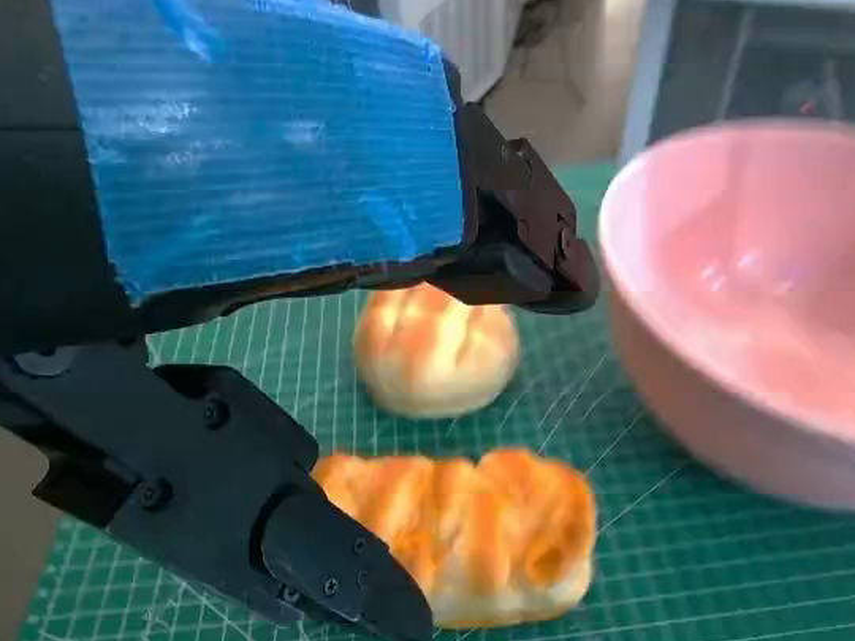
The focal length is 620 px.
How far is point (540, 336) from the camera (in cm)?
33.7
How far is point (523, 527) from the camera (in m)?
0.215
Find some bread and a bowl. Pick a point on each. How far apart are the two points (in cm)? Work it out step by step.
Bread: pixel (494, 535), depth ≈ 21.1 cm
Bowl: pixel (790, 261), depth ≈ 32.1 cm
Difference across the image ≈ 19.2 cm
Depth difference = 32.1 - 21.1 = 11.0 cm
Total distance = √(difference across the image² + depth difference²) = √(19.2² + 11.0²) = 22.1 cm
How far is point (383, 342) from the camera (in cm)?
28.6
